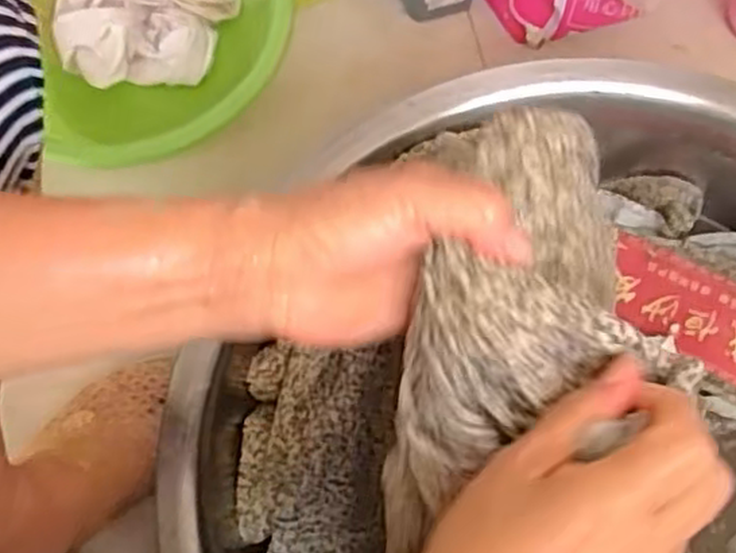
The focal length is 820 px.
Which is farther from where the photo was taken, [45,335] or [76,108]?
[76,108]

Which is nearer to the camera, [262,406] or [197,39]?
[262,406]

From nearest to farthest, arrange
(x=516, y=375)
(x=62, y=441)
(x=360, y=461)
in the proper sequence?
(x=516, y=375) → (x=360, y=461) → (x=62, y=441)

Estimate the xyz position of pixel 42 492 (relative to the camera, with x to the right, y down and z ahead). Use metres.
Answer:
(-0.207, 0.140, 0.559)

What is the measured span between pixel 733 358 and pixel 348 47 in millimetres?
449

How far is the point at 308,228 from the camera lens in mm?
326

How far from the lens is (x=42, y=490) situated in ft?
1.838

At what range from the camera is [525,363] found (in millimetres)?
323

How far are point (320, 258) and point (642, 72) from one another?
35.7 centimetres

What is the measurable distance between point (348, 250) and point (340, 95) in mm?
474

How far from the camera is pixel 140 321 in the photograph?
333 millimetres

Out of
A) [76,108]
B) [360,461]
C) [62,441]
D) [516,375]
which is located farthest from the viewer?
[76,108]

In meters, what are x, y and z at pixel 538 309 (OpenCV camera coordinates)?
(0.067, 0.013, 0.318)

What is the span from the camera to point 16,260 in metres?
0.322

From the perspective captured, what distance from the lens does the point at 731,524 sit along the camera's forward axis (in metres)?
0.560

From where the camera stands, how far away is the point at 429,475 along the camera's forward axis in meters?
0.348

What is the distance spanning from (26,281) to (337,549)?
0.299 meters

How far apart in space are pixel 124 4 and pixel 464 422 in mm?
579

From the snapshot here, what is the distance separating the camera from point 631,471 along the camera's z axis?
274mm

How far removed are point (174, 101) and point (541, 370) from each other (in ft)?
1.742

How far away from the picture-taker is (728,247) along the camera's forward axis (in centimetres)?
60.9

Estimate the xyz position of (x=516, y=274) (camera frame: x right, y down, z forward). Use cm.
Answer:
(5.9, -0.1, 32.0)

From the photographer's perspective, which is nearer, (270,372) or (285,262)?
(285,262)
